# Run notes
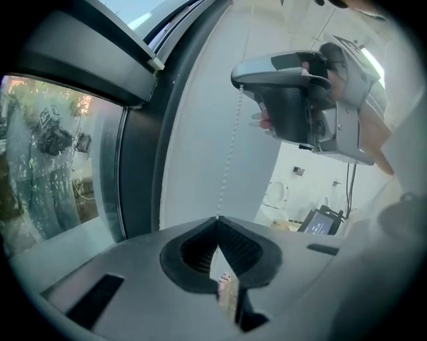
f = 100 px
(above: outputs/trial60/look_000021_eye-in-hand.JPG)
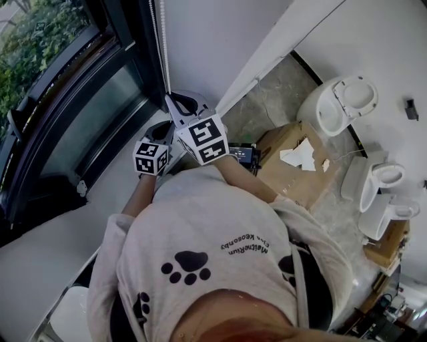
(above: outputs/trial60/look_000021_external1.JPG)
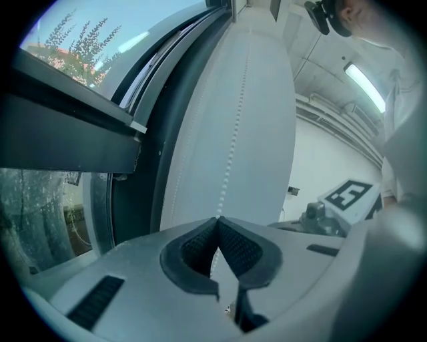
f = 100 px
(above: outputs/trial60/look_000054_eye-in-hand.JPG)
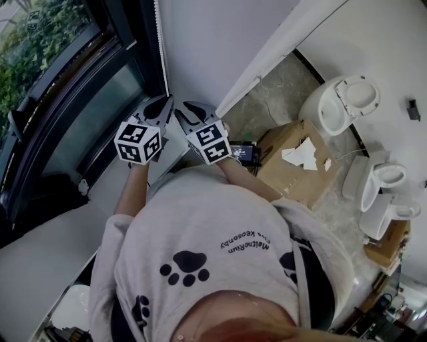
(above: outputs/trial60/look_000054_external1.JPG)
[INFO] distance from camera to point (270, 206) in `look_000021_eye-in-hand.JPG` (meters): 1.350
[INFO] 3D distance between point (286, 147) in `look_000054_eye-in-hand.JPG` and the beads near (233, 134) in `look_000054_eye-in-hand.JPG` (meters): 0.103
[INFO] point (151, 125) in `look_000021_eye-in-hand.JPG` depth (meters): 0.179
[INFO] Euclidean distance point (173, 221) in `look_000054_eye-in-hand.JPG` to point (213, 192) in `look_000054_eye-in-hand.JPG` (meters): 0.108
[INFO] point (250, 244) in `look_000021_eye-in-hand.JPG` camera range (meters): 0.062
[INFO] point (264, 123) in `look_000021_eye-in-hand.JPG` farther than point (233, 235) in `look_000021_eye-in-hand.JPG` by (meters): 0.045
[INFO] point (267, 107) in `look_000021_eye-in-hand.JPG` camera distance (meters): 0.104
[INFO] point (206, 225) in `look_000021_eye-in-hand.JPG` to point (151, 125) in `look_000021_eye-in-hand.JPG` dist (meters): 0.212
